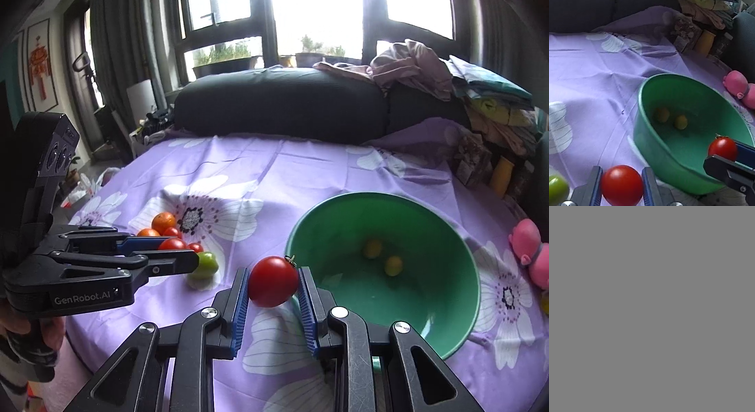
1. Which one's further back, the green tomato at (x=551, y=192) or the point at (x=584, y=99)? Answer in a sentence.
Ranking the green tomato at (x=551, y=192) and the point at (x=584, y=99) by depth, the farther comes out as the point at (x=584, y=99).
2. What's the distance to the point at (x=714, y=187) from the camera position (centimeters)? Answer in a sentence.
Relative to the camera, the point at (x=714, y=187) sits at a depth of 18 cm.
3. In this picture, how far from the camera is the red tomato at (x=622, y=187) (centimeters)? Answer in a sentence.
The estimated depth of the red tomato at (x=622, y=187) from the camera is 9 cm.
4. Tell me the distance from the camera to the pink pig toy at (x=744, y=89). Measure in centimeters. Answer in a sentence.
Relative to the camera, the pink pig toy at (x=744, y=89) sits at a depth of 57 cm.
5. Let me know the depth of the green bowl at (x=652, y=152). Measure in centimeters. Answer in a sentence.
Along the camera's viewing axis, the green bowl at (x=652, y=152) is 20 cm out.
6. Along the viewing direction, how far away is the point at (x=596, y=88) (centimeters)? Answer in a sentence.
Looking through the camera, the point at (x=596, y=88) is about 32 cm away.
